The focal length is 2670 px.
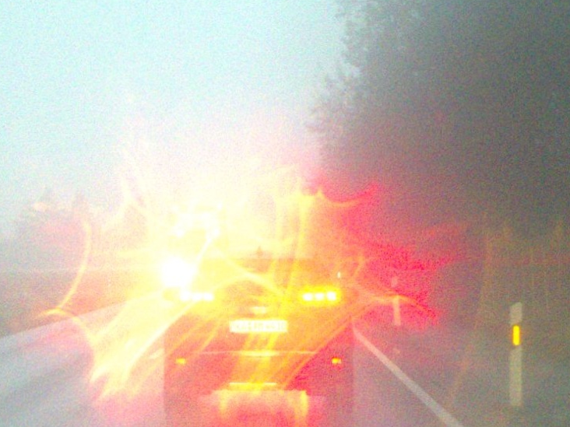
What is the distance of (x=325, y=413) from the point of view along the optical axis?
2317cm

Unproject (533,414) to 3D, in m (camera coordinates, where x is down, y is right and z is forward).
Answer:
(2.02, 2.51, 26.94)

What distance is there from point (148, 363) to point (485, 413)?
3.00 m

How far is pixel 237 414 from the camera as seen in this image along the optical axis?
919 inches

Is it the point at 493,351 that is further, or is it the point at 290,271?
the point at 493,351

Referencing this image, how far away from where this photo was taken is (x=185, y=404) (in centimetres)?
2335

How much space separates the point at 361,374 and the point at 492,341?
4153 mm

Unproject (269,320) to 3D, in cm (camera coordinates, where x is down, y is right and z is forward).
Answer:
(93, -13, 2334)

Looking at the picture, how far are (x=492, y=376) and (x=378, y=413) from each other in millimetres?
4125

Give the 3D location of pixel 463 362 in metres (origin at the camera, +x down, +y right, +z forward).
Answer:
(1.51, 1.82, 27.08)

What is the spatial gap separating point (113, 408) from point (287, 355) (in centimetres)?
161

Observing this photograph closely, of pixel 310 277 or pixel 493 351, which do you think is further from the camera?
pixel 493 351

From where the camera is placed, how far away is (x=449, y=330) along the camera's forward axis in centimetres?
2341

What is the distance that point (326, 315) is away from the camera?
76.7 feet

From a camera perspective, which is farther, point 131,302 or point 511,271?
point 511,271

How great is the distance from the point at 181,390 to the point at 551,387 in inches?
202

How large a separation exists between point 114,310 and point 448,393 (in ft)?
9.89

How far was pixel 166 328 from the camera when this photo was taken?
23505 millimetres

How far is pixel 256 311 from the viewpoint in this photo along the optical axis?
76.5 ft

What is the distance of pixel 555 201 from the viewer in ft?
136

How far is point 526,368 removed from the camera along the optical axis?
27.1m
